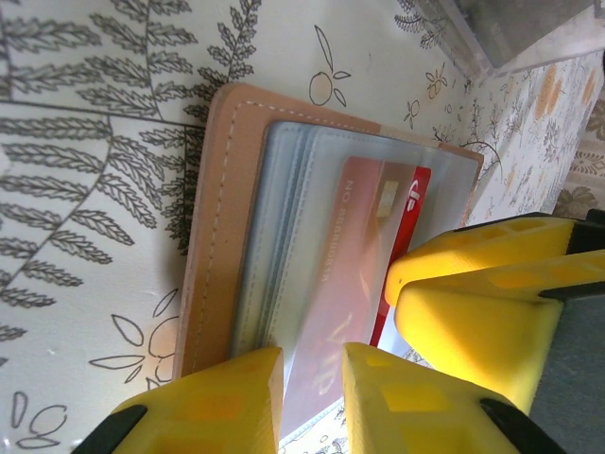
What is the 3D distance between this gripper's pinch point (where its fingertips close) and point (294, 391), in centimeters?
2.2

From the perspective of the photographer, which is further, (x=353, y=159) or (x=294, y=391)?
(x=294, y=391)

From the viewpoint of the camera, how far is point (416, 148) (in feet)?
0.375

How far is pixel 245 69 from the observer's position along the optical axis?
0.072 meters

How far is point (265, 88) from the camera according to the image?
0.253 ft

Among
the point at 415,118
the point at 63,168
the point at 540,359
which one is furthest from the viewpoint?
the point at 415,118

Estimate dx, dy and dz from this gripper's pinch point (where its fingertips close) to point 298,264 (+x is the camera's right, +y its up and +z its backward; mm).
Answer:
(-4, 25, 4)

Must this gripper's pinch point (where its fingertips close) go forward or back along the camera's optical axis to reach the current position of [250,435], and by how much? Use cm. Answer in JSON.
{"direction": "back", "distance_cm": 3.9}

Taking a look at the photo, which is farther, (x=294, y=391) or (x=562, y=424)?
(x=294, y=391)

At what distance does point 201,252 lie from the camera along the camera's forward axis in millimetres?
71

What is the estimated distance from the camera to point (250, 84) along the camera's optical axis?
68 mm

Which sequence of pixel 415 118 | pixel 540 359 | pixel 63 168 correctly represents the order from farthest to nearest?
pixel 415 118 → pixel 540 359 → pixel 63 168

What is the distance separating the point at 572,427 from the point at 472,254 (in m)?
0.054

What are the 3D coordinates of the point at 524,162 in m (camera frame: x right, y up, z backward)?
(0.174, 0.052, -0.291)

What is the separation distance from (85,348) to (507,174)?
27.4 centimetres

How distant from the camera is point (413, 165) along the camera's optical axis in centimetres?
11.6

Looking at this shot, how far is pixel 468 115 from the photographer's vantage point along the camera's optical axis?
6.64 inches

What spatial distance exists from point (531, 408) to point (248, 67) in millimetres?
97

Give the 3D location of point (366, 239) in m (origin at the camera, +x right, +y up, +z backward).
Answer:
(0.018, -0.004, -0.109)

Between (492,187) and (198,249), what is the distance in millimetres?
225

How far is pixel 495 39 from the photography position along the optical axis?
12.8cm

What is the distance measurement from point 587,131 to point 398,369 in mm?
666

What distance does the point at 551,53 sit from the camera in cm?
13.6

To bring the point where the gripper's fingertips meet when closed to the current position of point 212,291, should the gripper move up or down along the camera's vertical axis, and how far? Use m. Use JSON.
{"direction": "up", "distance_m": 0.021}

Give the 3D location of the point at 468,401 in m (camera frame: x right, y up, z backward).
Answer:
(0.028, -0.029, -0.062)

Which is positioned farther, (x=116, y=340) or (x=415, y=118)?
(x=415, y=118)
